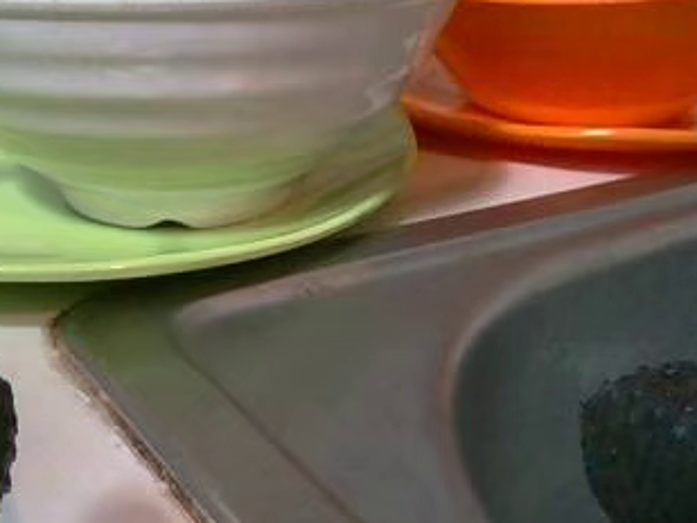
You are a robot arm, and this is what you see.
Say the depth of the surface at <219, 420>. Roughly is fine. 6 inches.
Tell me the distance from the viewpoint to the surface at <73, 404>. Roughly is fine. It's about 7 inches away.
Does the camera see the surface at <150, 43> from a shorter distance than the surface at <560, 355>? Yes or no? Yes.
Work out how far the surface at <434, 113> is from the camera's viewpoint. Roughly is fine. Around 14 inches.
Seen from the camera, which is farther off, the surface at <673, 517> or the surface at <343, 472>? That would be the surface at <343, 472>.
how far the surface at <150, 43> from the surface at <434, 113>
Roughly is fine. It comes to 7 inches.
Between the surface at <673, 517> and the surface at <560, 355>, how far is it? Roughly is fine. Best guess: 7 inches.
